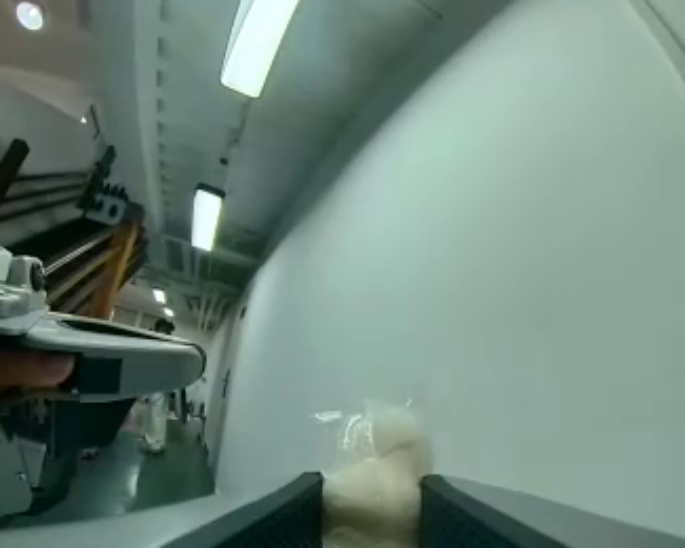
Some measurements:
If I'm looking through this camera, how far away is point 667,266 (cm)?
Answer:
24.0 centimetres
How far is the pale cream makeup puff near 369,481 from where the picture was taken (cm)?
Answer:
9.0 centimetres
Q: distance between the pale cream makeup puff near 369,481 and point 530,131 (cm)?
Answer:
60.6 centimetres
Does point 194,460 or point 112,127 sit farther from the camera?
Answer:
point 194,460
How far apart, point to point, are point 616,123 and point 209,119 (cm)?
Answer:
209.8 centimetres
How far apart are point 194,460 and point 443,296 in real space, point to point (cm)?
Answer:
377.2 centimetres
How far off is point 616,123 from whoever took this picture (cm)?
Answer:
33.8 centimetres
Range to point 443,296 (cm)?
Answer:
57.2 centimetres
